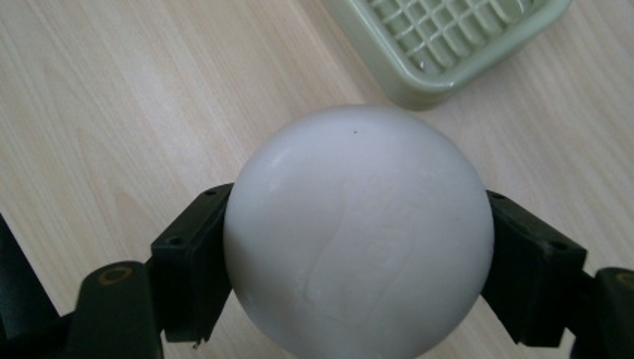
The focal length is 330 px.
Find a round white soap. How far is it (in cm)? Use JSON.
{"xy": [359, 222], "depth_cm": 6.7}
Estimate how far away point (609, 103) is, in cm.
16.4
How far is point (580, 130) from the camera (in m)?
0.165
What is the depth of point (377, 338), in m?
0.071
